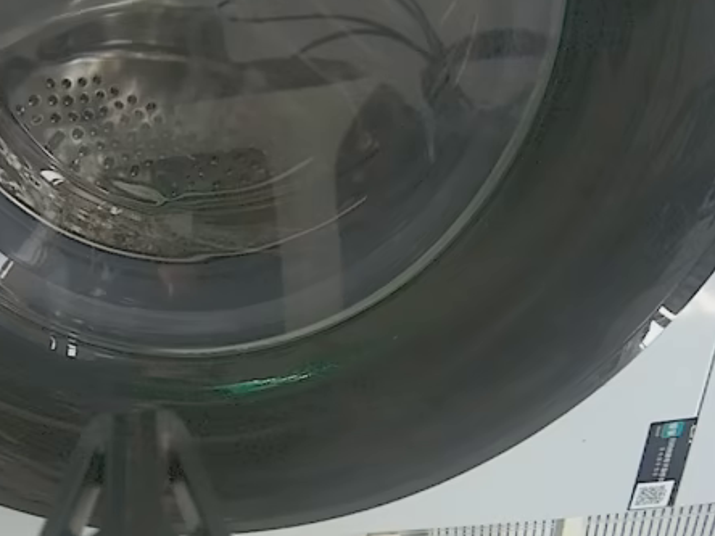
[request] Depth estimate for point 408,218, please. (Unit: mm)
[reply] Estimated at 395mm.
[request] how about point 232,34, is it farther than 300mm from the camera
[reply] yes
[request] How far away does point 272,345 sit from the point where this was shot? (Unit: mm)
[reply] The camera is 404mm from point 272,345.
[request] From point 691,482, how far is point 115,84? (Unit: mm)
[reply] Close to 395mm.
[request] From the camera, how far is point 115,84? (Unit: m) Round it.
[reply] 0.37m.
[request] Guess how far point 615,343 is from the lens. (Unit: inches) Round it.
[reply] It's roughly 16in from the lens.
